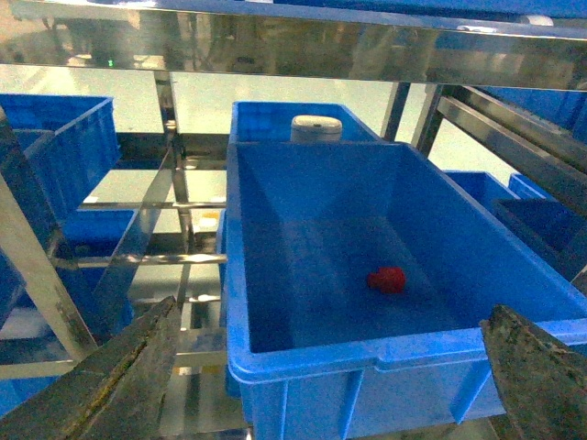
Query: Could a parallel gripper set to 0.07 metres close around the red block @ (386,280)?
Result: yes
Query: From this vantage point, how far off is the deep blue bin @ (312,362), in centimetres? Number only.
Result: 28.1
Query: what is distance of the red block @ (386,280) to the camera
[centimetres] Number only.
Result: 59.2
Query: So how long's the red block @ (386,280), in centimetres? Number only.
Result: 6.2
